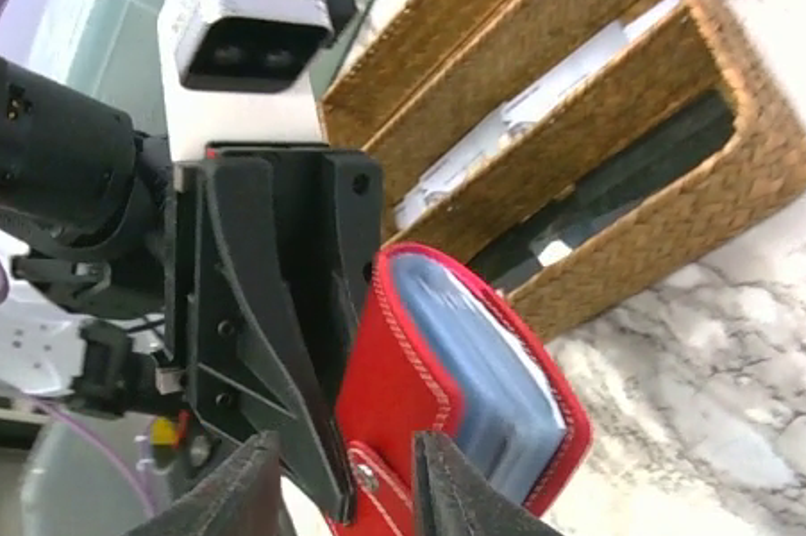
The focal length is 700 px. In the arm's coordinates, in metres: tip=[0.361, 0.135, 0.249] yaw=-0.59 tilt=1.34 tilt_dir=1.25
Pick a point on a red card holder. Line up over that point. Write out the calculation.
Red card holder: pixel (397, 392)
Where the gripper would land: (779, 523)
Offset right in the picture ≈ -0.011 m
Offset up in the picture ≈ 0.020 m
Picture right, in the arm's axes = (cos(yaw), sin(yaw)) = (cos(-0.59), sin(-0.59)) = (0.831, -0.556)
Picture up, in the arm's axes = (-sin(yaw), cos(yaw)) = (0.556, 0.831)
Move = offset right × picture right + offset up × picture up = -0.011 × (0.831, -0.556) + 0.020 × (0.556, 0.831) = (0.002, 0.023) m
Goal = tip + move = (0.361, 0.135) + (0.002, 0.023) = (0.363, 0.158) m
Distance to move = √(0.002² + 0.023²) = 0.023 m
Lined up already (within 0.02 m)? 0.023 ≥ 0.02, so no
